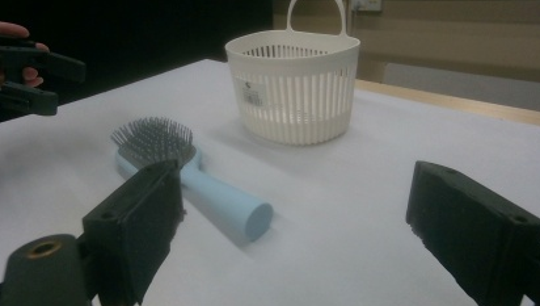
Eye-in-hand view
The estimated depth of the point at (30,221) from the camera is 25 cm.
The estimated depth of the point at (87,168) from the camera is 32 cm.
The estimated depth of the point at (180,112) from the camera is 43 cm.
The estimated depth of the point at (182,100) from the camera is 47 cm.
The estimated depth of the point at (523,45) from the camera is 114 cm.
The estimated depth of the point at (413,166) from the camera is 29 cm.
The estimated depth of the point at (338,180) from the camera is 27 cm.
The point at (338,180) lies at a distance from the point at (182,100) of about 31 cm.
